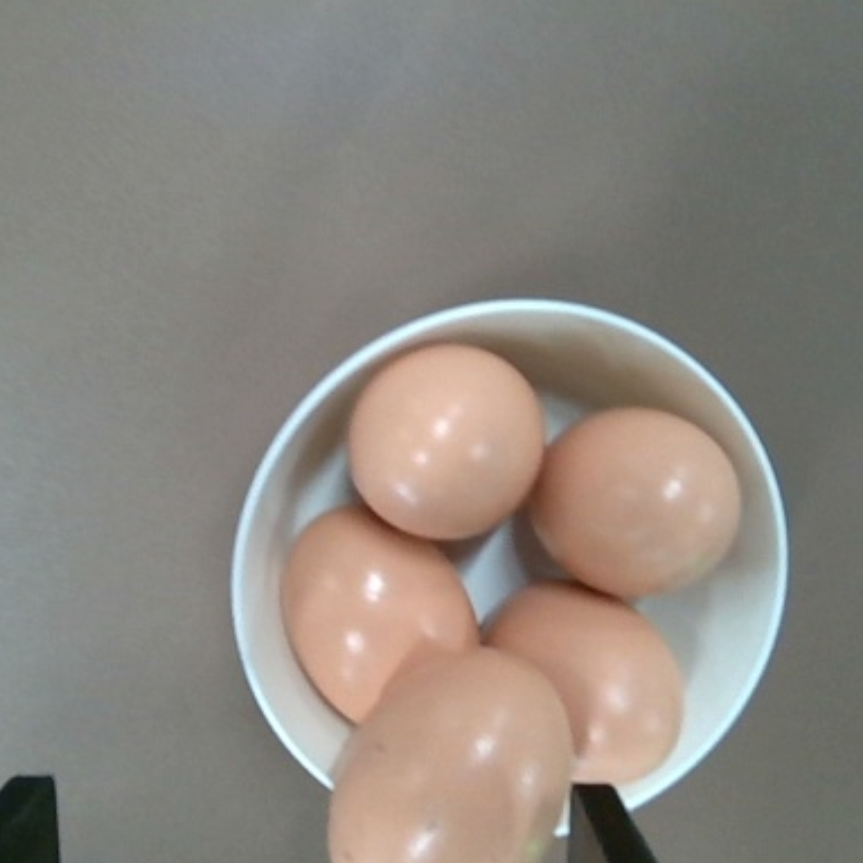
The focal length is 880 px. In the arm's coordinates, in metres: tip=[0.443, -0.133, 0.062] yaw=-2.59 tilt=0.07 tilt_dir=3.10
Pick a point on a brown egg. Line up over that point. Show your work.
Brown egg: at (454, 773)
Going straight down, the gripper lands at: (319, 738)
Offset right in the picture ≈ 0.026 m
Offset up in the picture ≈ 0.004 m
Picture right, in the arm's axes = (cos(yaw), sin(yaw)) = (cos(-2.59), sin(-2.59)) = (-0.852, -0.524)
Picture up, in the arm's axes = (-sin(yaw), cos(yaw)) = (0.524, -0.852)
Move = offset right * picture right + offset up * picture up = 0.026 * (-0.852, -0.524) + 0.004 * (0.524, -0.852) = (-0.020, -0.017) m
Goal = tip + move = (0.443, -0.133) + (-0.020, -0.017) = (0.423, -0.150) m
Length of the move = sqrt((-0.020)^2 + (-0.017)^2) = 0.026 m
Lined up before the move (within 0.02 m)? 0.026 >= 0.02, so no
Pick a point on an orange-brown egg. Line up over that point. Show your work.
Orange-brown egg: at (375, 593)
Going straight down, the gripper lands at: (319, 738)
Offset right in the picture ≈ 0.013 m
Offset up in the picture ≈ 0.032 m
Picture right, in the arm's axes = (cos(yaw), sin(yaw)) = (cos(-2.59), sin(-2.59)) = (-0.852, -0.524)
Picture up, in the arm's axes = (-sin(yaw), cos(yaw)) = (0.524, -0.852)
Move = offset right * picture right + offset up * picture up = 0.013 * (-0.852, -0.524) + 0.032 * (0.524, -0.852) = (0.006, -0.034) m
Goal = tip + move = (0.443, -0.133) + (0.006, -0.034) = (0.449, -0.167) m
Length of the move = sqrt(0.006^2 + (-0.034)^2) = 0.035 m
Lined up before the move (within 0.02 m)? 0.035 >= 0.02, so no
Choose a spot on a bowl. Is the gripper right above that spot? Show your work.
Bowl: at (584, 357)
Going straight down, the gripper lands at: (319, 738)
Offset right in the picture ≈ 0.060 m
Offset up in the picture ≈ 0.082 m
Picture right, in the arm's axes = (cos(yaw), sin(yaw)) = (cos(-2.59), sin(-2.59)) = (-0.852, -0.524)
Picture up, in the arm's axes = (-sin(yaw), cos(yaw)) = (0.524, -0.852)
Move = offset right * picture right + offset up * picture up = 0.060 * (-0.852, -0.524) + 0.082 * (0.524, -0.852) = (-0.008, -0.101) m
Goal = tip + move = (0.443, -0.133) + (-0.008, -0.101) = (0.435, -0.234) m
Length of the move = sqrt((-0.008)^2 + (-0.101)^2) = 0.101 m
Lined up (within 0.02 m)? 0.101 >= 0.02, so no
